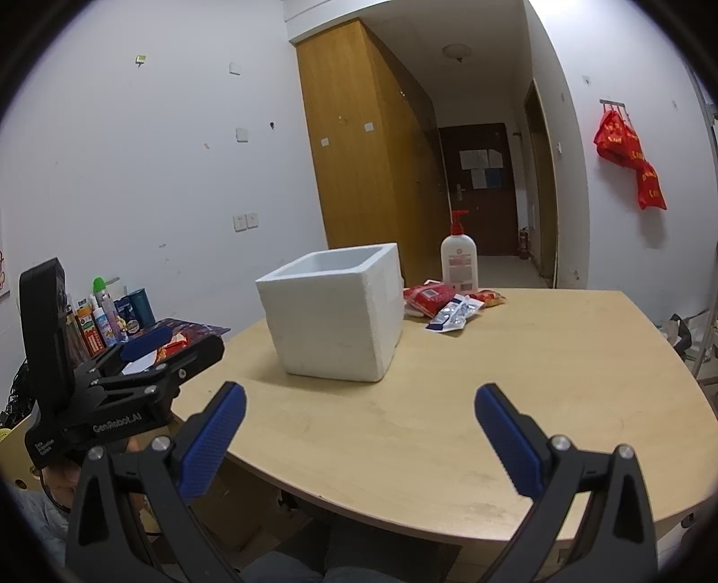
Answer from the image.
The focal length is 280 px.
**Question:** Tell me the distance from the viewpoint to the pump bottle at (459,256). I need it in feet. Number only.
**Answer:** 1.9

**Question:** Say which is nearer to the lens: pixel (329,432) or pixel (300,362).
**Answer:** pixel (329,432)

**Question:** Where along the depth axis is pixel (282,109), counting from the camera? I need it in feet. Number only.
**Answer:** 4.9

